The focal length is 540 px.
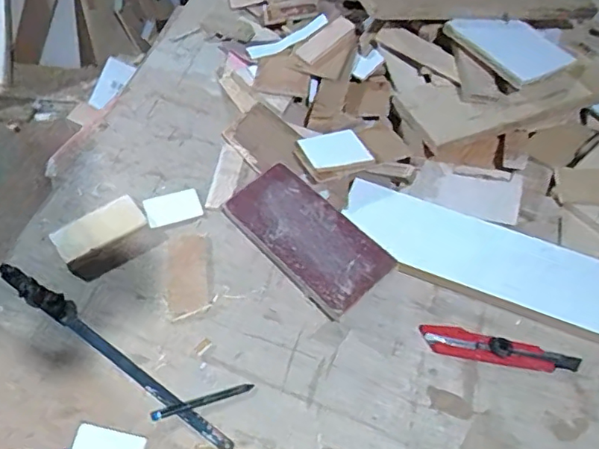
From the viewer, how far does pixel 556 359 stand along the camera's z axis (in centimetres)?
58.0

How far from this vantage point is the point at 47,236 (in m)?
0.61

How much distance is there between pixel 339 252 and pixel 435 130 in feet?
0.79

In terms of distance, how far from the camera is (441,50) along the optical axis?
734mm

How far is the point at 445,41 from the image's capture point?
735mm

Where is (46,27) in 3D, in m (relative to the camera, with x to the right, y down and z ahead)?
(-0.794, -0.617, 1.680)

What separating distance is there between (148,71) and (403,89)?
0.37m

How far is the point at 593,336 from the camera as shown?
0.59 metres

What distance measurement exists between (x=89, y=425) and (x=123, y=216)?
0.762 ft

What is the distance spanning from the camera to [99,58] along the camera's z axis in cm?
168.3

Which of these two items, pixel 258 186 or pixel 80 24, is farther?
pixel 80 24

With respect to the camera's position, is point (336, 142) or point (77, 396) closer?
point (77, 396)

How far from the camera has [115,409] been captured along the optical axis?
1.695ft

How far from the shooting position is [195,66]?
0.79 m

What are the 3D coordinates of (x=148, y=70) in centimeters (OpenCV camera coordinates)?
(-22.2, -22.6, 79.0)

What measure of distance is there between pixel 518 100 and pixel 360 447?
474 mm

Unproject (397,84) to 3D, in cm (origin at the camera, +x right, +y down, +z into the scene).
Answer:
(13.2, -18.8, 73.4)

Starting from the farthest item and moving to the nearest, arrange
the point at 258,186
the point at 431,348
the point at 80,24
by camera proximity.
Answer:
the point at 80,24, the point at 258,186, the point at 431,348

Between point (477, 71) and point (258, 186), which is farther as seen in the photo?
point (477, 71)

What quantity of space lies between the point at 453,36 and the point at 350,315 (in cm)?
40.2

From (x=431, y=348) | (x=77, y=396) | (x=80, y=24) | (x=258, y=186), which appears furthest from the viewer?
(x=80, y=24)

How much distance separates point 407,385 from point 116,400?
0.29 meters

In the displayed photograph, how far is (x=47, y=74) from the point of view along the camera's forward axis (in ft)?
5.64
